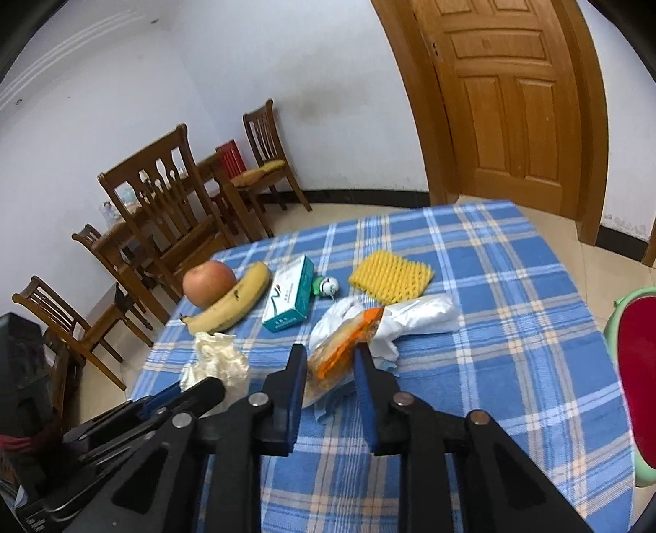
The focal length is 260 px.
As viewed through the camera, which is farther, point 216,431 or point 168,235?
point 168,235

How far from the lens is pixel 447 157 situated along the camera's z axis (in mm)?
1239

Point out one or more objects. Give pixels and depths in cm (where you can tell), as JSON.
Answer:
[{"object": "small green-and-white trinket", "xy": [325, 285], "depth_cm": 27.0}, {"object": "red-and-green container", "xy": [640, 385]}]

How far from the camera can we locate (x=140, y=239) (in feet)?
2.606

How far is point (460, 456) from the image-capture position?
57 millimetres

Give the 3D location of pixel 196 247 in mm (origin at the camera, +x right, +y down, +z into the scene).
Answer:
(-578, -91, 1032)

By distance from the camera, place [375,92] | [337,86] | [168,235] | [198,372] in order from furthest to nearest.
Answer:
[337,86]
[375,92]
[168,235]
[198,372]

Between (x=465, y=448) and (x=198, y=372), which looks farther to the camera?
(x=198, y=372)

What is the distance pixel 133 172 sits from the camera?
68.7cm

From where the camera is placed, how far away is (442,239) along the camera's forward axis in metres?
0.302

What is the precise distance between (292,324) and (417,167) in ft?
4.313

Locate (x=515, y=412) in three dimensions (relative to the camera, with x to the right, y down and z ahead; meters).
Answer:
(0.133, 0.099, 0.123)

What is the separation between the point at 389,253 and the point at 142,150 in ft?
3.047

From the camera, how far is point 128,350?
4.586ft

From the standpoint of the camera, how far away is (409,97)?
101.7cm

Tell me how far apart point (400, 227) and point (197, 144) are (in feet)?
8.614

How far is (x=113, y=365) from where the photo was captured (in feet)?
4.294

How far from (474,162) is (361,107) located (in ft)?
2.357
